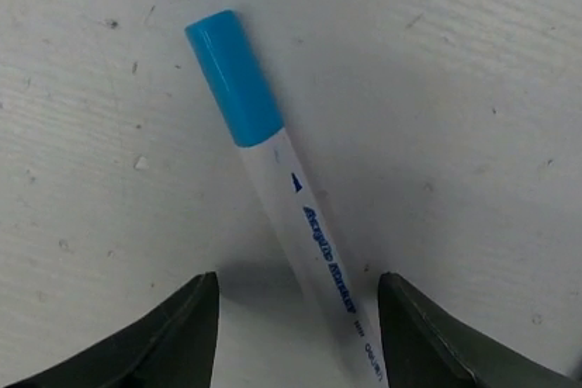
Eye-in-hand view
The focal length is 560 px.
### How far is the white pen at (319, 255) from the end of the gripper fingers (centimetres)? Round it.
Distance is 1 centimetre.

